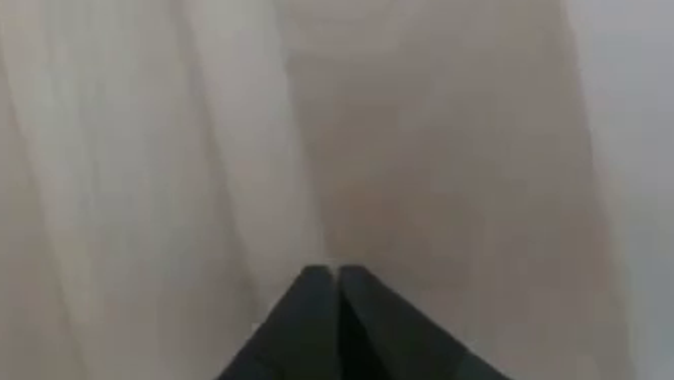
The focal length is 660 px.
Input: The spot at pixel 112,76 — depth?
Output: About 9.5 cm.
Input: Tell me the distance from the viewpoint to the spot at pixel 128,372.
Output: About 9.9 cm.
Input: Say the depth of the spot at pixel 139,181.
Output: About 9.6 cm.
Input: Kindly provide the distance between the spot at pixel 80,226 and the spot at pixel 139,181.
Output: About 1.1 cm.
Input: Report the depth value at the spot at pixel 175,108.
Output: About 9.6 cm.
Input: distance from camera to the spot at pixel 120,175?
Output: About 9.6 cm.
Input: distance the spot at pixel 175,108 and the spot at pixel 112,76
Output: About 1.0 cm.
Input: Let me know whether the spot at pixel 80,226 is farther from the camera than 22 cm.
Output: No.
